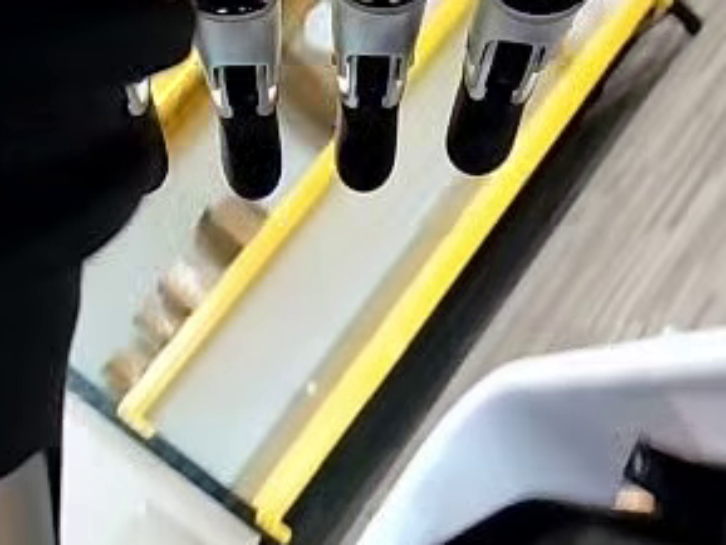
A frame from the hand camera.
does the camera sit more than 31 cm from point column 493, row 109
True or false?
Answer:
false
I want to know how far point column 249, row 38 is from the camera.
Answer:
I'd say 14.8 cm.
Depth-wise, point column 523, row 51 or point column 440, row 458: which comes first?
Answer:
That's point column 523, row 51.
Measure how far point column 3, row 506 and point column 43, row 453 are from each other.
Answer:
They're about 0.6 cm apart.
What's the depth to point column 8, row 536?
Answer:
Point column 8, row 536 sits about 7.1 cm away.
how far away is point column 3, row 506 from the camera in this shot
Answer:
That's 7.0 cm.
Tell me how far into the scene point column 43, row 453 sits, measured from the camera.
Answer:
Somewhere near 7.1 cm.
